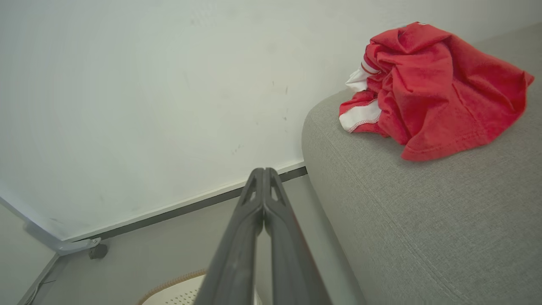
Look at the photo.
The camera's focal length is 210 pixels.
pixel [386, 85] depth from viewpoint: 28.2 centimetres.
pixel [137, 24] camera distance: 50.0 centimetres.
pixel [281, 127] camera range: 69.5 centimetres.
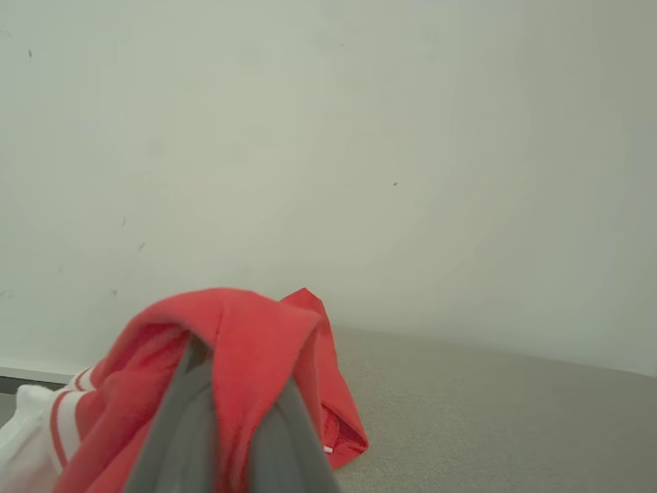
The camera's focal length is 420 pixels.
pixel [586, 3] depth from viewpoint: 61.4 centimetres.
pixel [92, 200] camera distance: 58.8 centimetres.
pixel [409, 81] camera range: 62.5 centimetres.
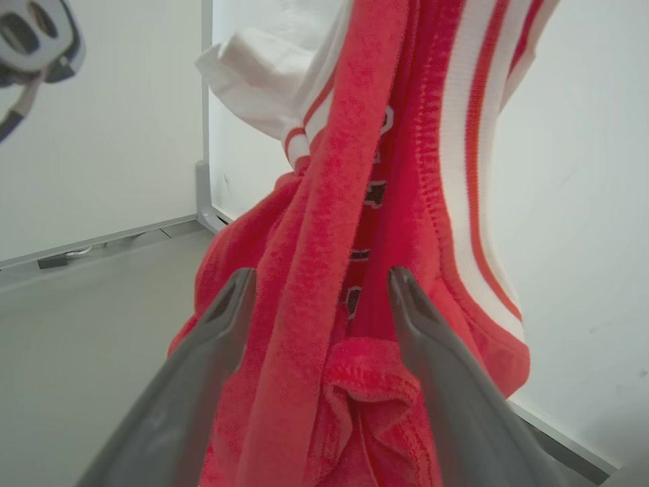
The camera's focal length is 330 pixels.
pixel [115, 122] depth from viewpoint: 72.4 centimetres.
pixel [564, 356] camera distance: 52.6 centimetres.
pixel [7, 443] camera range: 39.0 centimetres.
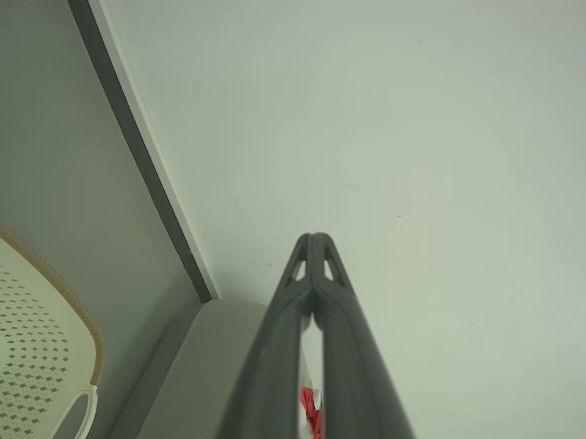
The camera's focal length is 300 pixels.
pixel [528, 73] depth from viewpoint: 47.8 centimetres.
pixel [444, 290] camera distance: 70.1 centimetres.
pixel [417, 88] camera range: 53.2 centimetres.
